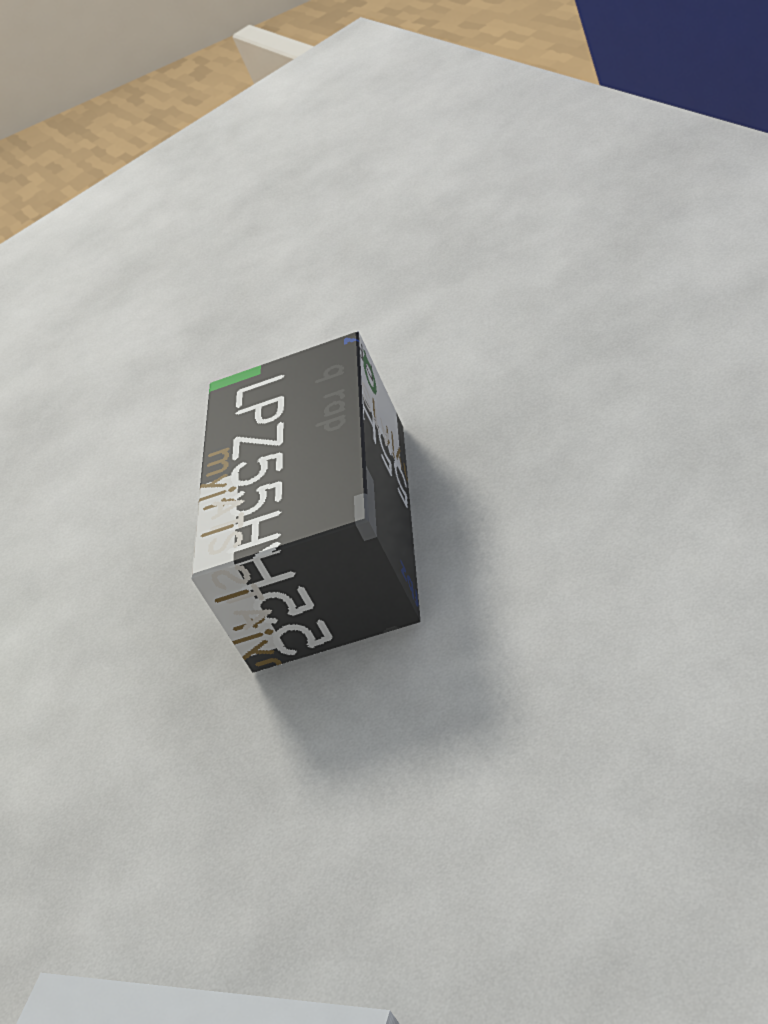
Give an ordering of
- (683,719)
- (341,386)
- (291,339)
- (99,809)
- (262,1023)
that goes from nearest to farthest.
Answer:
(262,1023), (683,719), (99,809), (341,386), (291,339)

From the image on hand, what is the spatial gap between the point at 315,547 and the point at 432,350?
13.4 cm

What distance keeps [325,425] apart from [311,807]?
0.107 m

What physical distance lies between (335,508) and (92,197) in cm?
37.5

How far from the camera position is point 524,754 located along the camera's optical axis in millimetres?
327

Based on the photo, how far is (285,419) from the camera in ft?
1.295

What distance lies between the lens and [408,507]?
405 millimetres

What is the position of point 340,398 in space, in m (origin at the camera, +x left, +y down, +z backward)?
(0.012, -0.032, -0.392)

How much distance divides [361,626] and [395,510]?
0.035m

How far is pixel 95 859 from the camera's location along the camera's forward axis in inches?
13.90

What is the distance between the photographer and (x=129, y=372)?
0.533 meters

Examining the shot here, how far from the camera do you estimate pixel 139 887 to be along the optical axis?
1.118 feet

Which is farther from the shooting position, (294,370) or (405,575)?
(294,370)

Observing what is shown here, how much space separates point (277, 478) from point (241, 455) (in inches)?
0.77

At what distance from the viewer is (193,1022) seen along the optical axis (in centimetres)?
29.9

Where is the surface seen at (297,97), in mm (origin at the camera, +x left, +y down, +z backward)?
(42, -200, -671)

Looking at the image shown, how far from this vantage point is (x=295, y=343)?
50.3 centimetres

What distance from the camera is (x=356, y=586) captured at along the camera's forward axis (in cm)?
36.2

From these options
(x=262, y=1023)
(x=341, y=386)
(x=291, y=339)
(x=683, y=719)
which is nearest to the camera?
(x=262, y=1023)

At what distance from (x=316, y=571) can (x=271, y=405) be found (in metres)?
0.066

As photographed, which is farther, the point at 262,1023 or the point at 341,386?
the point at 341,386

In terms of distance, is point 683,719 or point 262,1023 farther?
point 683,719

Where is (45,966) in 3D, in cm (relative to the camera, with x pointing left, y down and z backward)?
(8.1, 10.9, -33.4)
